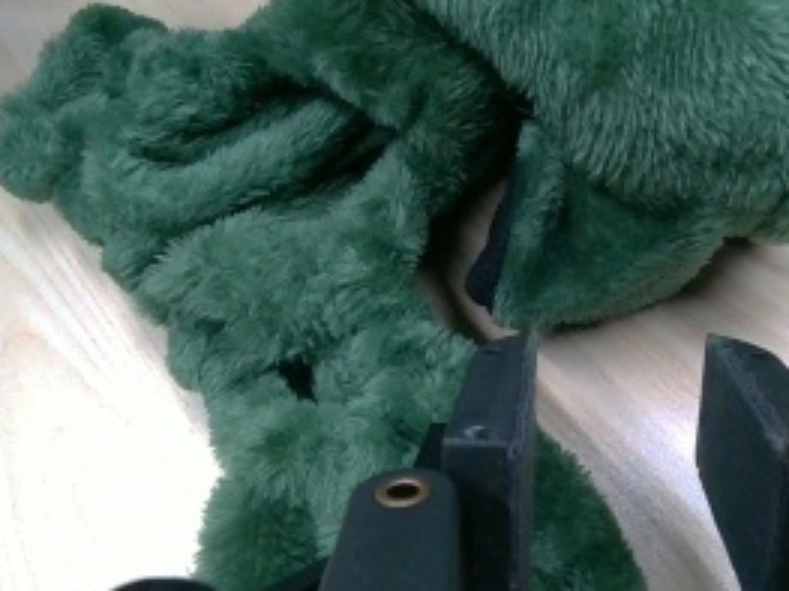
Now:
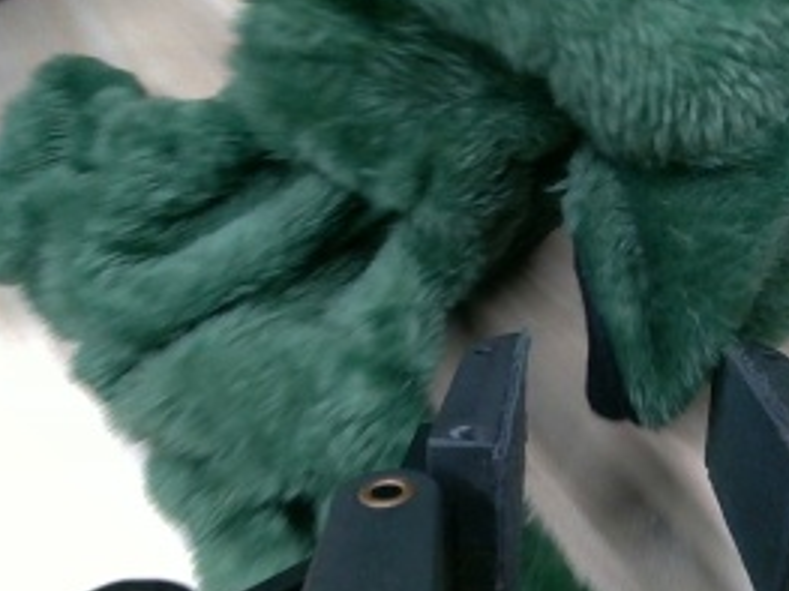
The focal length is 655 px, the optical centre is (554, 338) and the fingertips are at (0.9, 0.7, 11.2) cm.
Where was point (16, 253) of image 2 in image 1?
[52, 167]
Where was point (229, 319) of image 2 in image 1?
[243, 215]
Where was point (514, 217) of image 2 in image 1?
[493, 143]
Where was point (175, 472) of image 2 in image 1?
[194, 338]
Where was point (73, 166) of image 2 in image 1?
[106, 92]
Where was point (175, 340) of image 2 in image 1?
[196, 231]
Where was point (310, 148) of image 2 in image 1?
[323, 67]
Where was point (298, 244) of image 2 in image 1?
[305, 157]
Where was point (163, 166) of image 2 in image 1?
[187, 85]
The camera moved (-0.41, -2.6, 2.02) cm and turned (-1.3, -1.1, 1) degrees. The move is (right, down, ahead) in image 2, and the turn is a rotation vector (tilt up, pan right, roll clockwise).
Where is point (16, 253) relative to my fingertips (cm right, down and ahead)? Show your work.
In image 1: (52, 167)
Lens distortion: small
Without the rotation = (52, 167) rotated by (1.3, 1.1, -1) degrees = (66, 162)
Disparity in y = 162 - 253 = -91 px
Pixels from centre = 162 - 338 = -176 px
Depth = (focal length * move down - pixels from centre * move ahead) / disparity = (655 * (-2.6) - (-176) * 2.02) / (-91) = (-1703 - (-355.52)) / (-91) = -1347.48 / (-91) = 14.8 cm
Right of the camera = (x - centre x) * depth / focal length = (16 - 554) * 14.8 / 655 = -12.2 cm
Down from the camera = (y - centre y) * depth / focal length = (253 - 338) * 14.8 / 655 = -1.9 cm
From the fingertips = (right, down, depth) - fingertips = (-12.2, -1.9, 14.8) - (0.9, 0.7, 11.2) = (-13.1, -2.6, 3.6) cm
Between the fingers? no
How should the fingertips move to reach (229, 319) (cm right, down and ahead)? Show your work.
In image 1: (243, 215)
Lens distortion: small
Without the rotation = (243, 215) rotated by (1.3, 1.1, -1) degrees = (255, 206)
Disparity in y = 206 - 319 = -113 px
Pixels from centre = 206 - 338 = -132 px
Depth = (focal length * move down - pixels from centre * move ahead) / disparity = (655 * (-2.6) - (-132) * 2.02) / (-113) = (-1703 - (-266.64)) / (-113) = -1436.36 / (-113) = 12.7 cm
Right of the camera = (x - centre x) * depth / focal length = (229 - 554) * 12.7 / 655 = -6.3 cm
Down from the camera = (y - centre y) * depth / focal length = (319 - 338) * 12.7 / 655 = -0.4 cm
From the fingertips = (right, down, depth) - fingertips = (-6.3, -0.4, 12.7) - (0.9, 0.7, 11.2) = (-7.2, -1.1, 1.5) cm
Between the fingers? no
